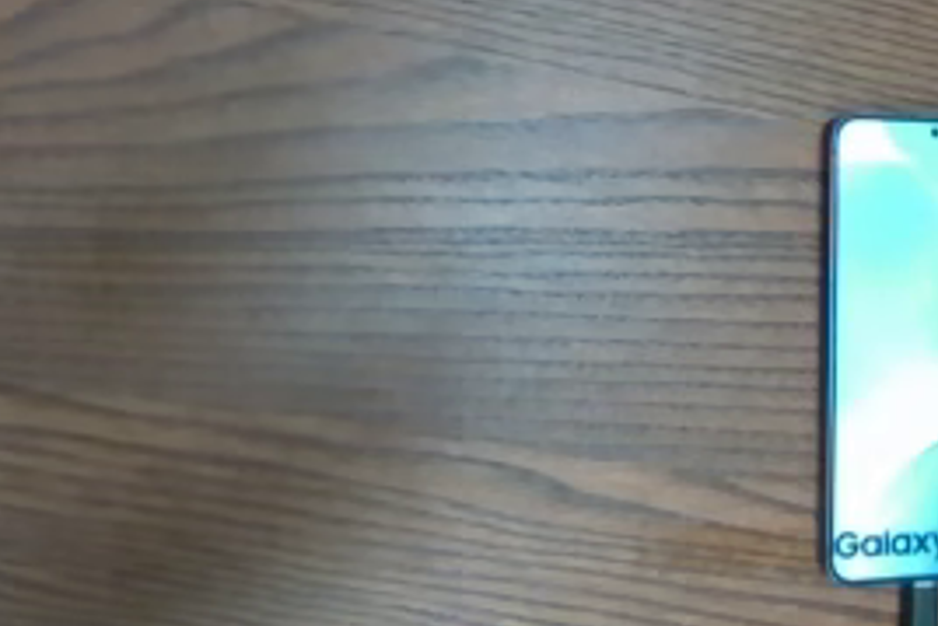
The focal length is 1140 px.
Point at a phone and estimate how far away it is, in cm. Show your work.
Pixel: (929, 281)
Endpoints: (927, 120), (927, 578)
Apparent size = 578 - 120 = 458 px
Real size ~ 15.6 cm
Depth = focal length * real size / apparent size = 1140 * 15.6 / 458 = 38.8 cm
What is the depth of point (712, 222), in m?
0.38
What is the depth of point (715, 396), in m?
0.38
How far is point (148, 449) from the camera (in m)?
0.34
